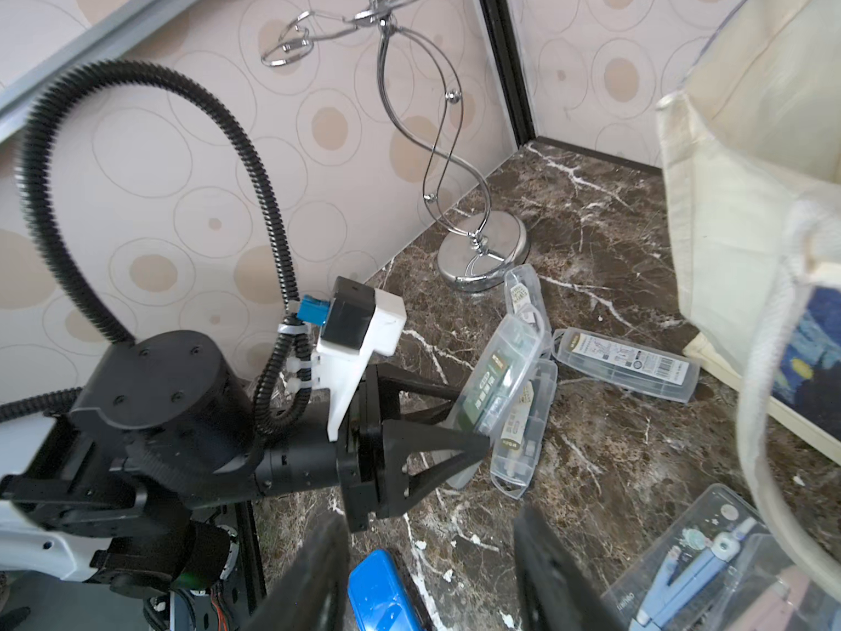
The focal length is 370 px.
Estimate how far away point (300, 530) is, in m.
0.440
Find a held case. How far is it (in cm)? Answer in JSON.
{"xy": [503, 374], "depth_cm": 25.5}
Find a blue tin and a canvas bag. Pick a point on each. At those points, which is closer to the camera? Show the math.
Blue tin: at (388, 607), depth ~ 33.6 cm
Canvas bag: at (815, 135), depth ~ 22.4 cm
Compare the depths: 22.4 < 33.6
Closer to the camera: canvas bag
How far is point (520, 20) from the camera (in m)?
0.593
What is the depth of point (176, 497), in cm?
24.1
